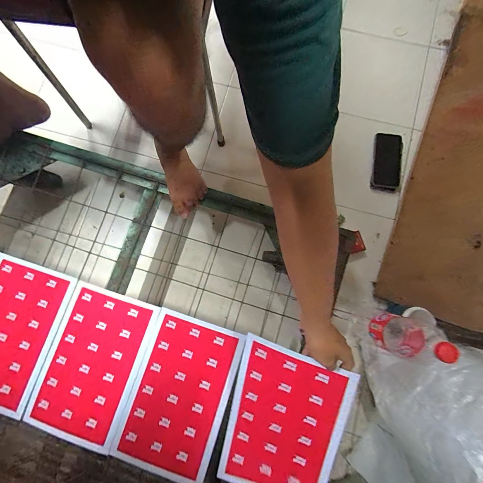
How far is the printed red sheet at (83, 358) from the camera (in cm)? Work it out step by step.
Opposite edges: (119, 294), (65, 440)
Real span parallel to the image plane ≈ 35.5 cm
Apparent span = √((119 − 65)² + (440 − 294)²) = 156 px
Focal length ≈ 260 px
Depth = focal length × real span ÷ apparent span = 260 × 35.5 ÷ 156 = 59.2 cm
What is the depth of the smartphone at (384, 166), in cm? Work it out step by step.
Opposite edges: (390, 134), (384, 192)
Real span parallel to the image plane ≈ 17.1 cm
Apparent span = √((390 − 384)² + (192 − 134)²) = 58 px
Depth = focal length × real span ÷ apparent span = 260 × 17.1 ÷ 58 = 76.7 cm
